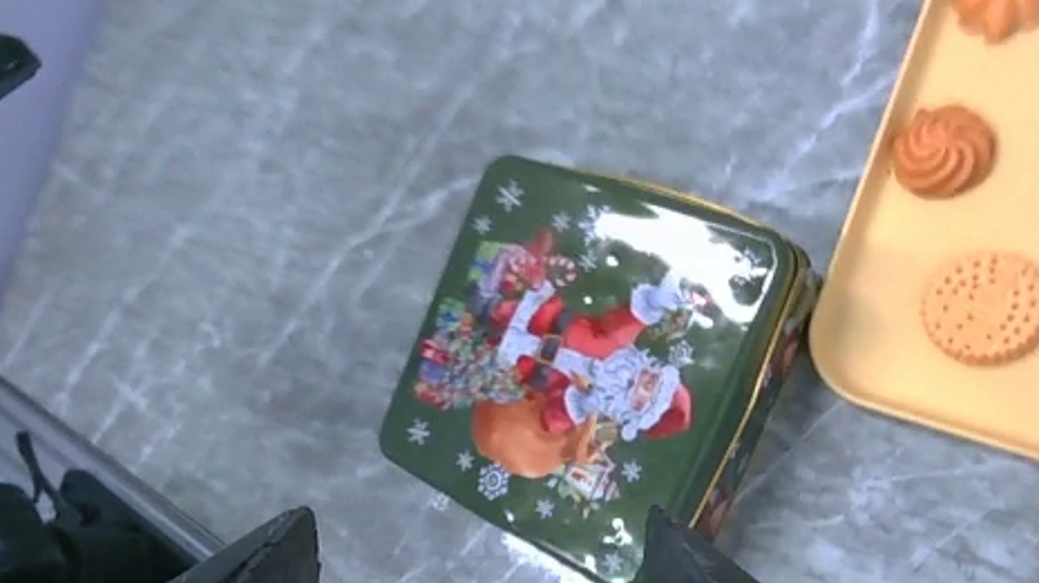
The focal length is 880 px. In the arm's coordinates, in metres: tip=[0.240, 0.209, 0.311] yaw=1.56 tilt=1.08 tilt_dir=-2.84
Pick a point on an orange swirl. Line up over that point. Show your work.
Orange swirl: pixel (944, 150)
Going straight down, the gripper lands at: (821, 533)
Error right in the picture ≈ 0.061 m
Error up in the picture ≈ 0.167 m
Picture right, in the arm's axes = (cos(yaw), sin(yaw)) = (cos(1.56), sin(1.56)) = (0.011, 1.000)
Picture up, in the arm's axes = (-sin(yaw), cos(yaw)) = (-1.000, 0.011)
Move = error right × picture right + error up × picture up = 0.061 × (0.011, 1.000) + 0.167 × (-1.000, 0.011) = (-0.166, 0.063) m
Goal = tip + move = (0.240, 0.209) + (-0.166, 0.063) = (0.074, 0.272) m
Distance to move = √((-0.166)² + 0.063²) = 0.178 m
Lined up before moving (within 0.02 m)? 0.178 ≥ 0.02, so no
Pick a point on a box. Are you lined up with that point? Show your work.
Box: pixel (606, 345)
Going straight down, the gripper lands at: (821, 533)
Error right in the picture ≈ -0.078 m
Error up in the picture ≈ 0.084 m
Picture right, in the arm's axes = (cos(yaw), sin(yaw)) = (cos(1.56), sin(1.56)) = (0.011, 1.000)
Picture up, in the arm's axes = (-sin(yaw), cos(yaw)) = (-1.000, 0.011)
Move = error right × picture right + error up × picture up = -0.078 × (0.011, 1.000) + 0.084 × (-1.000, 0.011) = (-0.085, -0.077) m
Goal = tip + move = (0.240, 0.209) + (-0.085, -0.077) = (0.155, 0.132) m
Distance to move = √((-0.085)² + (-0.077)²) = 0.115 m
Lined up (within 0.02 m)? 0.115 ≥ 0.02, so no
